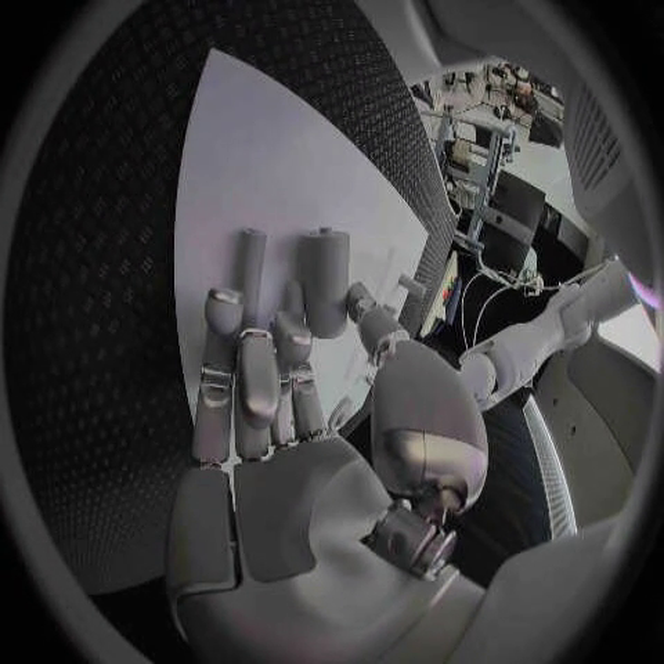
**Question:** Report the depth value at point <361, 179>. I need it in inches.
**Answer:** 5.5 in.

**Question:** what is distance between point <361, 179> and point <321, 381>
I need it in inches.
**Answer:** 7.5 in.

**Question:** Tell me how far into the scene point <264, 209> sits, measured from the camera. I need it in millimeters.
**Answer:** 96 mm.

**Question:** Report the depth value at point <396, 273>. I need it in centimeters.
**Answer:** 26.3 cm.

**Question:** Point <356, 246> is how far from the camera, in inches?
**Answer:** 6.8 in.

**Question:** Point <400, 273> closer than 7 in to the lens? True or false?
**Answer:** False.

